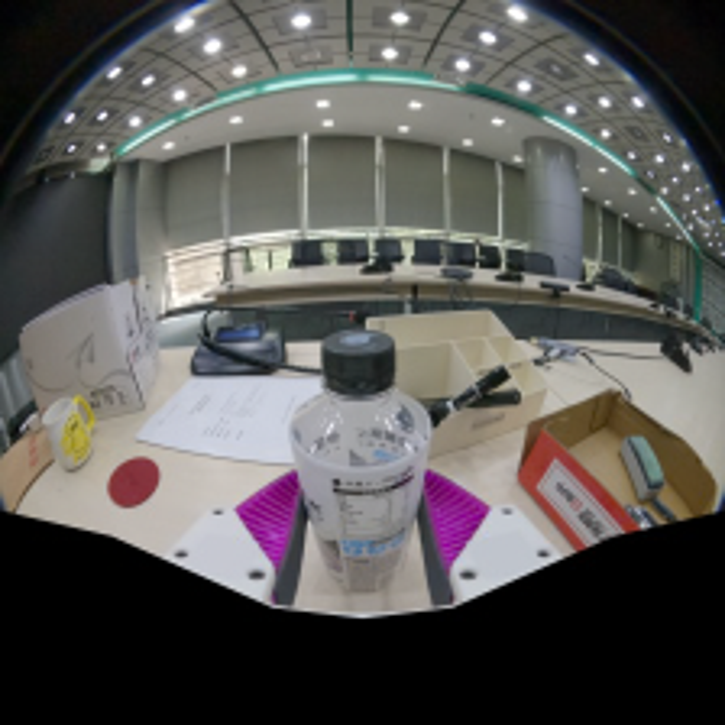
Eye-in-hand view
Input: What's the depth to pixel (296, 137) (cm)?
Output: 363 cm
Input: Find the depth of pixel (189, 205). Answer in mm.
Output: 3671 mm
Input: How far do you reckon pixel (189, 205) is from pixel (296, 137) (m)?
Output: 2.21 m
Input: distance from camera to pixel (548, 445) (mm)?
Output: 216 mm
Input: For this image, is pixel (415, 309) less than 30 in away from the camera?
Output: No
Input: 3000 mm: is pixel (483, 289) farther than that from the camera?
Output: No
